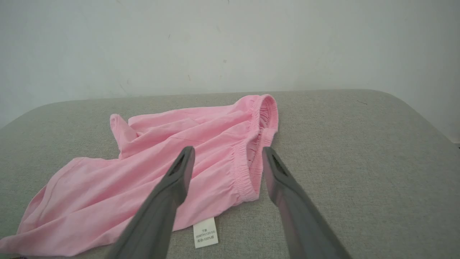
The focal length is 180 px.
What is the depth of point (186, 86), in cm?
61.8
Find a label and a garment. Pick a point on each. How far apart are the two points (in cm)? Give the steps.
Label: pixel (205, 232), depth ≈ 20.1 cm
Garment: pixel (80, 211), depth ≈ 21.2 cm
Gap across the image ≈ 15.7 cm
Depth gap = 21.2 − 20.1 = 1.1 cm
Total distance = √(gap across the image² + depth gap²) = √(15.7² + 1.1²) = 15.7 cm
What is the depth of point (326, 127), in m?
0.318
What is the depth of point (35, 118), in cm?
46.2
